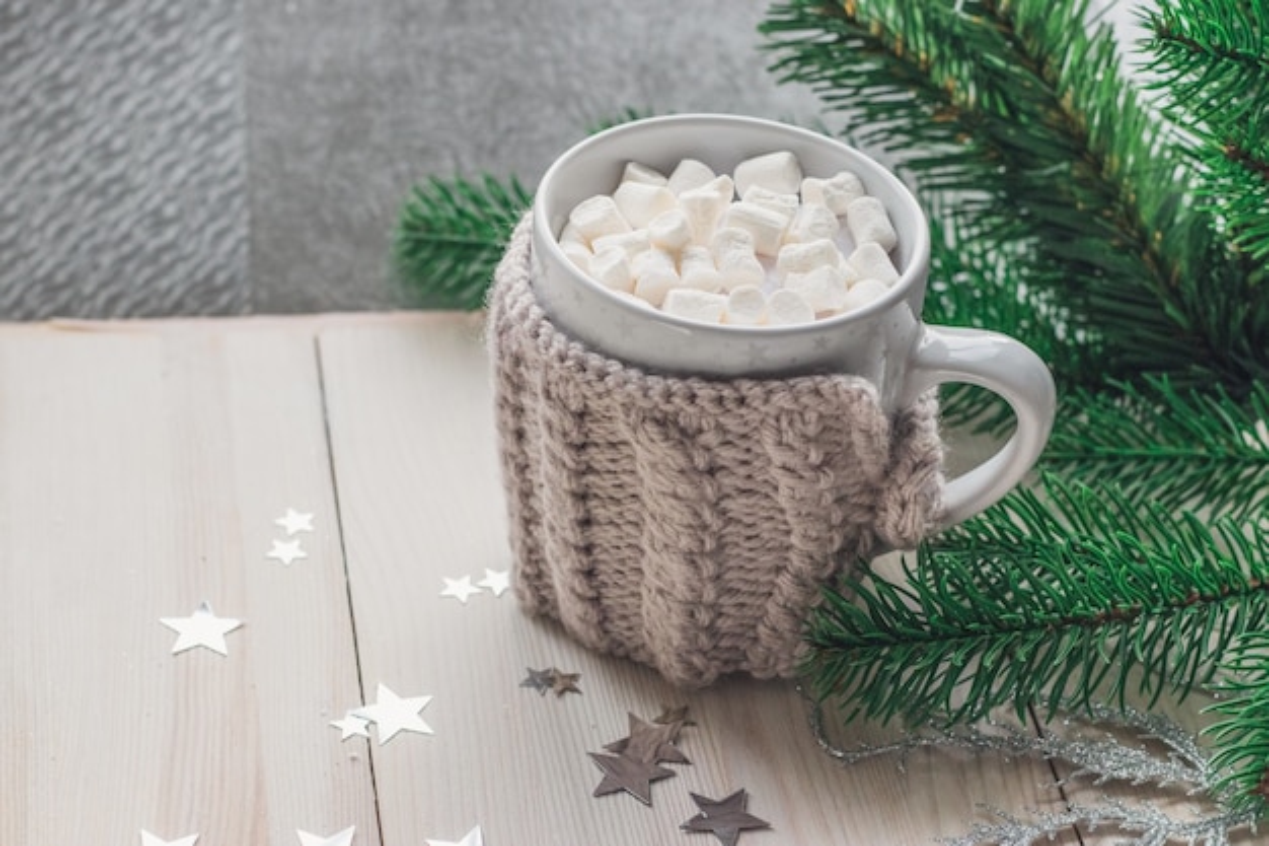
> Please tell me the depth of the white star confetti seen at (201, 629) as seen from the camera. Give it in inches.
22.8 in.
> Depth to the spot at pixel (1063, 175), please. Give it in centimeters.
60.7 cm.
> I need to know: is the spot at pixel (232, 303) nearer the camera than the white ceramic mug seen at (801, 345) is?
No.
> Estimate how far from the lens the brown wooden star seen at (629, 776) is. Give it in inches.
21.9 in.
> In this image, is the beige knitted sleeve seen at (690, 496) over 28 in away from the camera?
No.
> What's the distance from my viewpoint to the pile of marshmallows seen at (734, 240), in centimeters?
53.4 cm.
